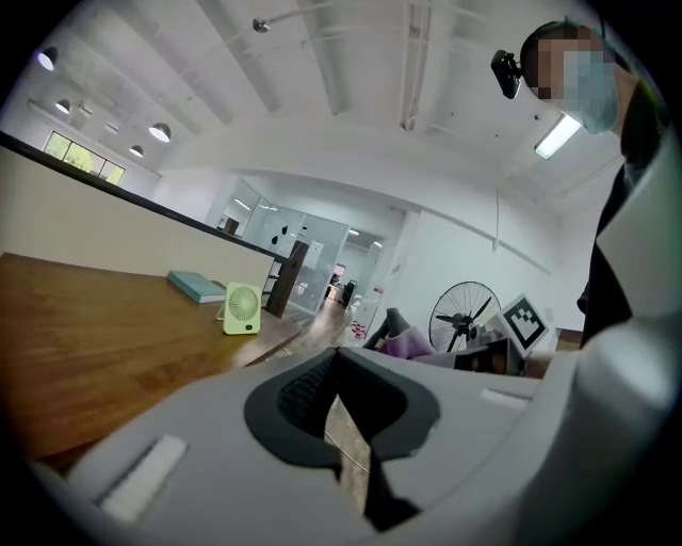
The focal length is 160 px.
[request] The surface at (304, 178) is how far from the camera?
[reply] 2114 millimetres
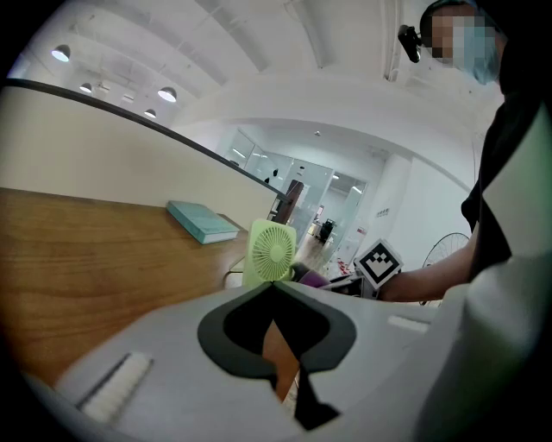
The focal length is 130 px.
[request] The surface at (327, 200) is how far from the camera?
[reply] 3949 millimetres
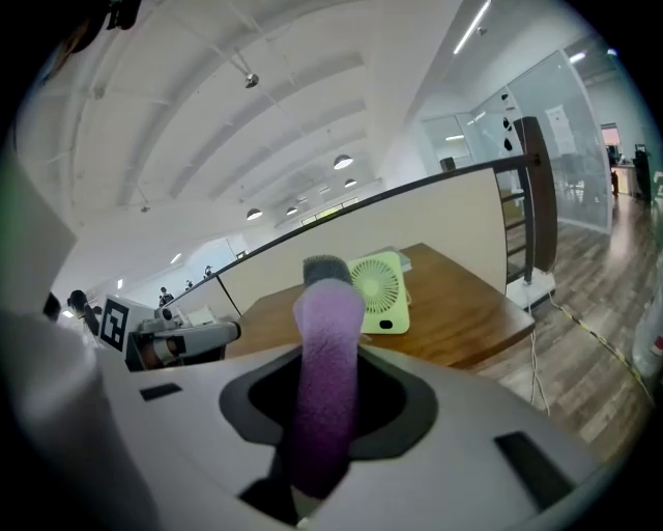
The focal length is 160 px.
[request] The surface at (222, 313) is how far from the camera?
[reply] 1090 millimetres
